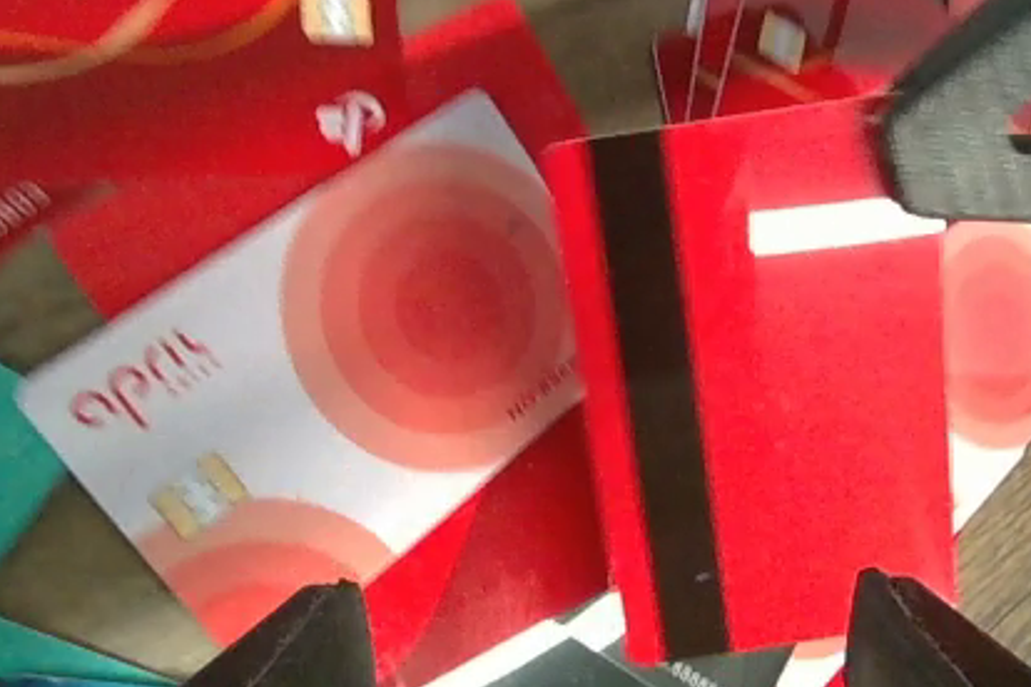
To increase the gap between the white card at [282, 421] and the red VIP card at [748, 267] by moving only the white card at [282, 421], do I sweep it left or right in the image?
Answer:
left
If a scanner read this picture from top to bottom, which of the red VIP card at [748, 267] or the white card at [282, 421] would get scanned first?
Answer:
the red VIP card
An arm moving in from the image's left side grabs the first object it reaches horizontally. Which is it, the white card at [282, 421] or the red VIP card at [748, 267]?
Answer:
the white card
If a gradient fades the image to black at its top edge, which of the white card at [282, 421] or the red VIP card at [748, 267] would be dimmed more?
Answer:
the red VIP card
